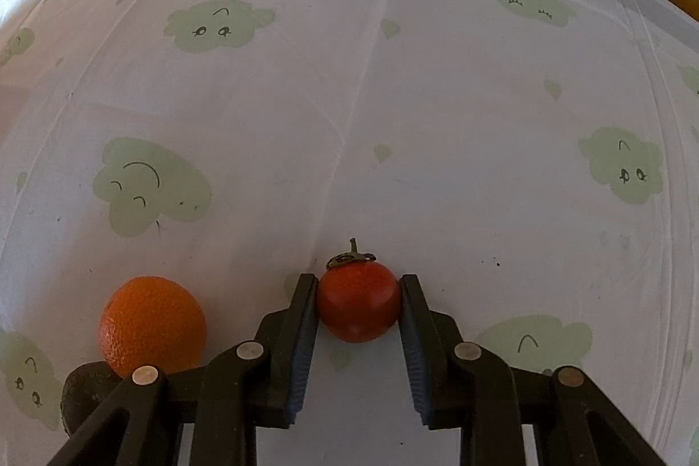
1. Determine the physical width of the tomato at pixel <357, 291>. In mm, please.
Something like 28mm.
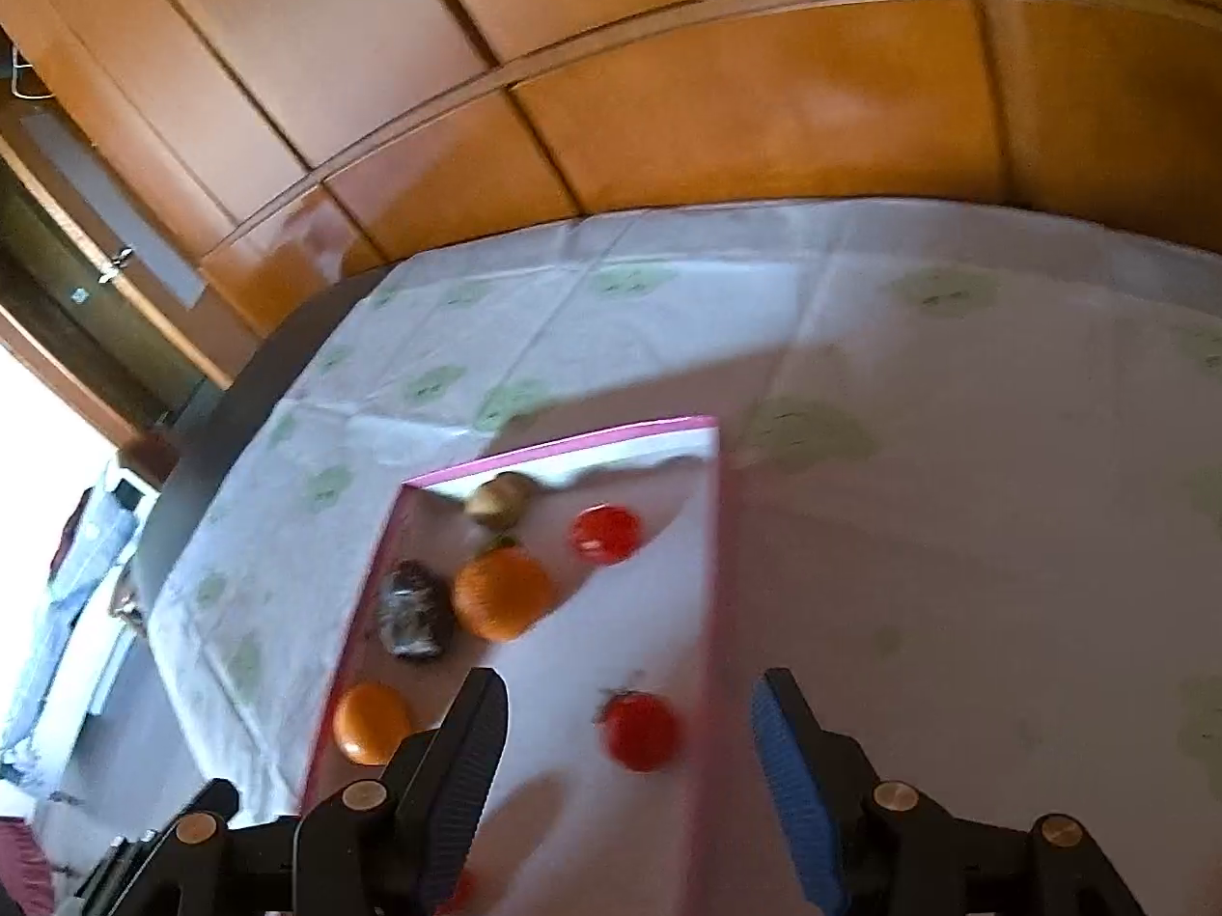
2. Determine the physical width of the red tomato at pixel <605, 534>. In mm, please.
Something like 30mm.
